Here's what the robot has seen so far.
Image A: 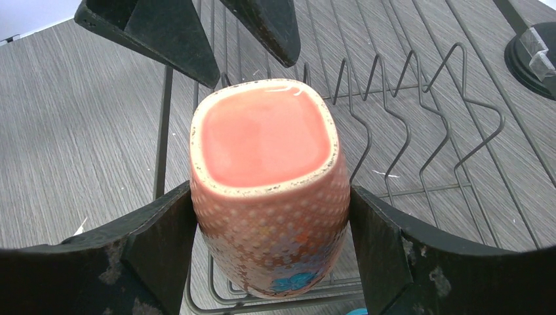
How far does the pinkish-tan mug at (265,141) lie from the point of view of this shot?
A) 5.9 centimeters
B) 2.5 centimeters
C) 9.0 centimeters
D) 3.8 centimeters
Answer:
C
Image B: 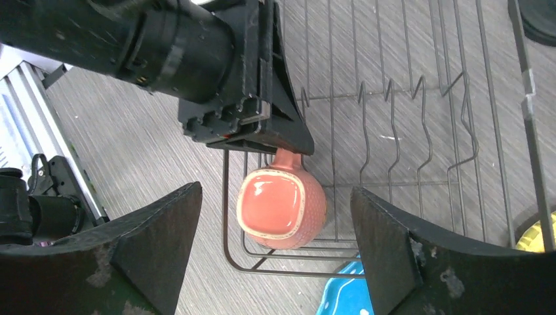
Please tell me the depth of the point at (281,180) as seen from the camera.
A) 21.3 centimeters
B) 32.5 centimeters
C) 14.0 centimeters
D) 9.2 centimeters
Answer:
A
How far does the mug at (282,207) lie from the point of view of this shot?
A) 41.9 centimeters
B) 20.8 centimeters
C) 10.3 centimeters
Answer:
B
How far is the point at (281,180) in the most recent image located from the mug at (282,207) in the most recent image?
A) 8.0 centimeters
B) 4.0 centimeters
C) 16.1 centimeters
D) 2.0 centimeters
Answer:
D
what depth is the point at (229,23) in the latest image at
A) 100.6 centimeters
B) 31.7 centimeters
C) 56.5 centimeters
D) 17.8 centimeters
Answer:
D
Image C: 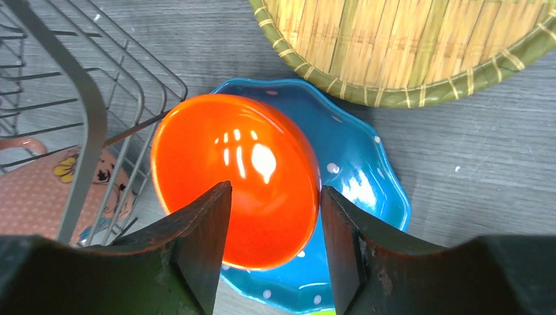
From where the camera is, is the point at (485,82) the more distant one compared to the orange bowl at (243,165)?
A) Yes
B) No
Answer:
B
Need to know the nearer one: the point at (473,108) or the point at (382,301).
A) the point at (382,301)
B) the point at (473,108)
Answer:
A
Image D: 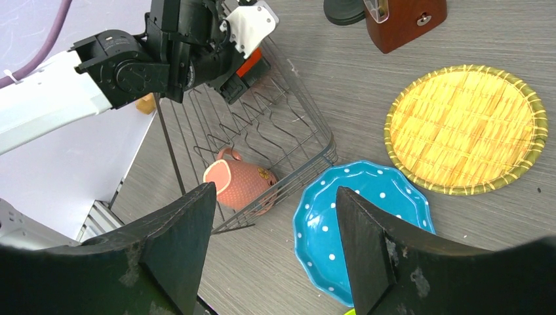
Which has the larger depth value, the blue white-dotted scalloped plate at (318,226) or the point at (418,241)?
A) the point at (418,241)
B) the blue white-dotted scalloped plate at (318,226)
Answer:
B
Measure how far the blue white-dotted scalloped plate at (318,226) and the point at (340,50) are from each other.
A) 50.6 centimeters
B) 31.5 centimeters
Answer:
B
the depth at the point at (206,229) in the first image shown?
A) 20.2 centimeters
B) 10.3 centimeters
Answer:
B
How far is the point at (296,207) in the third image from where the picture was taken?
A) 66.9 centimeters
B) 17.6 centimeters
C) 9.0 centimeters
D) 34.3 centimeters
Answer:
B
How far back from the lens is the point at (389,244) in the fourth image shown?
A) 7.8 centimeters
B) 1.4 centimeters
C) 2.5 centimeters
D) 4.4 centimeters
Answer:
A
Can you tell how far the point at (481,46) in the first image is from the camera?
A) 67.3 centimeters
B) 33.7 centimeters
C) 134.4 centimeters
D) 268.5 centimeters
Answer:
B
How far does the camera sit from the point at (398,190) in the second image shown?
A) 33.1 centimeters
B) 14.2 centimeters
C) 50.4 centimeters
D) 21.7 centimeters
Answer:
A
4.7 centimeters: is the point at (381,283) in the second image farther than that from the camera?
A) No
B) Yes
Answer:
B
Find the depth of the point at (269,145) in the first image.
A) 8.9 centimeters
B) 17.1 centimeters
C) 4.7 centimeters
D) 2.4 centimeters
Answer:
A
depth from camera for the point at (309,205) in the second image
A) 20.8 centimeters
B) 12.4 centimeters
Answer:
A
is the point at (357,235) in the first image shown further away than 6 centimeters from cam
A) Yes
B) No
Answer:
A
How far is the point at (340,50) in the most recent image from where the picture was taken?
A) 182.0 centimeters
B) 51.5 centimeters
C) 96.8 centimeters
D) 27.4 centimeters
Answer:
B
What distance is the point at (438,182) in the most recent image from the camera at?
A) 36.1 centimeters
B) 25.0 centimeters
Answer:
A
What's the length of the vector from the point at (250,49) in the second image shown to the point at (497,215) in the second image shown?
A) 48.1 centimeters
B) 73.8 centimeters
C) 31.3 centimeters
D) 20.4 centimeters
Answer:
C
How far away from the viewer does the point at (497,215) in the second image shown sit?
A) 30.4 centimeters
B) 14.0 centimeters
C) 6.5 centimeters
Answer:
A
